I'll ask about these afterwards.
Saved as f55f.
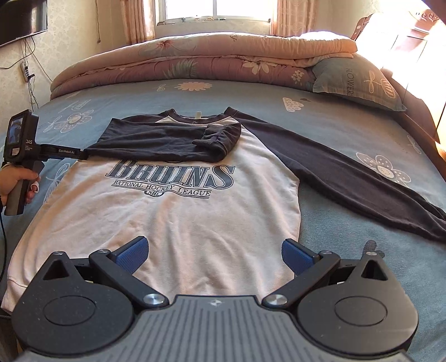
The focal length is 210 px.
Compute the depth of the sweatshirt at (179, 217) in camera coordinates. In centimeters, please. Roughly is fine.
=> roughly 27 centimeters
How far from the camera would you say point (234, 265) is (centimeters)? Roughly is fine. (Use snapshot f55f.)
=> roughly 22 centimeters
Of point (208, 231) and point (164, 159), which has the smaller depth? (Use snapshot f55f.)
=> point (208, 231)
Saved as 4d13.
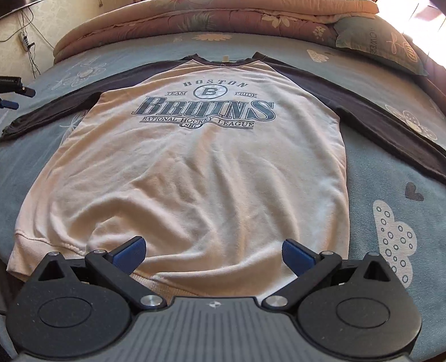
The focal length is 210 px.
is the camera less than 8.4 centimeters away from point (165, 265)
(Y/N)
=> N
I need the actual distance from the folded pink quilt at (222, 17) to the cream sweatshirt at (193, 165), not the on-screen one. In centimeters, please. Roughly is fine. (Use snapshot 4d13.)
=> roughly 84 centimeters
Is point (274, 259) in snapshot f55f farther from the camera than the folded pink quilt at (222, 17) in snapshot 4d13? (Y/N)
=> N
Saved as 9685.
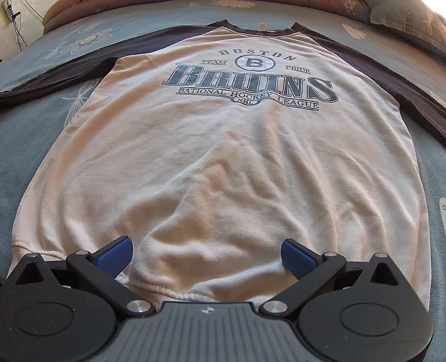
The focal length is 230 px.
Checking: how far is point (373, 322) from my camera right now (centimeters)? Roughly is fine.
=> roughly 4 centimeters
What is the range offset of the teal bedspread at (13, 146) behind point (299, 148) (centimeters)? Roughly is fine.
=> roughly 4 centimeters
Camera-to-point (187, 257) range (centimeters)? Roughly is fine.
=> roughly 15 centimeters
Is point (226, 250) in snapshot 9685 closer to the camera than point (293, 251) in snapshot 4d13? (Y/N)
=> N
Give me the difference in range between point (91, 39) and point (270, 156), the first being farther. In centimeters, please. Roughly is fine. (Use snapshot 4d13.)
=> roughly 60 centimeters
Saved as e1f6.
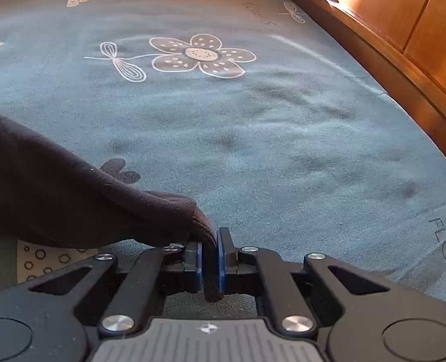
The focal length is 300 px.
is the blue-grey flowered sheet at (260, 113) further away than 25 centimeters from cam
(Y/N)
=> Y
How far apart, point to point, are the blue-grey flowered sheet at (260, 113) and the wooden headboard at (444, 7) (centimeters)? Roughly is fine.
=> roughly 36 centimeters
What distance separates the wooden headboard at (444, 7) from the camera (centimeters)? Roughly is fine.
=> roughly 32 centimeters
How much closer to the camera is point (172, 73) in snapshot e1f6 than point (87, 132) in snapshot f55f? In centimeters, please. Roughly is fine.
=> 12 centimeters
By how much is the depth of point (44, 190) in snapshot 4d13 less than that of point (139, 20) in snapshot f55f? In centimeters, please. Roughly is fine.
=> 147 centimeters
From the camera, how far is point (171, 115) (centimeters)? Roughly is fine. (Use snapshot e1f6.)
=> roughly 32 centimeters
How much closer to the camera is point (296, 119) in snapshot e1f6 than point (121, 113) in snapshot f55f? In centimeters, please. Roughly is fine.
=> 22 centimeters
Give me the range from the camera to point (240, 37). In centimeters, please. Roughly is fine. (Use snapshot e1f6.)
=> roughly 48 centimeters
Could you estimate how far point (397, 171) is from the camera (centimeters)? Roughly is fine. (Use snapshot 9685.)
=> roughly 19 centimeters
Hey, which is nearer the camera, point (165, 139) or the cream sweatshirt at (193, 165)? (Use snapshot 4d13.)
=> the cream sweatshirt at (193, 165)
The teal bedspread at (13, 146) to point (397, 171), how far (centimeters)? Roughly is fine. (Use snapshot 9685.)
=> roughly 50 centimeters
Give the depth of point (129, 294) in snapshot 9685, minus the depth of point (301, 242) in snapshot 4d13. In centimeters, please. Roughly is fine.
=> -12 centimeters
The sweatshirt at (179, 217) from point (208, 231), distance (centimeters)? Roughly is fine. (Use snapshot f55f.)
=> roughly 5 centimeters
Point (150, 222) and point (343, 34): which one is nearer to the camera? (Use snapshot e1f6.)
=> point (150, 222)
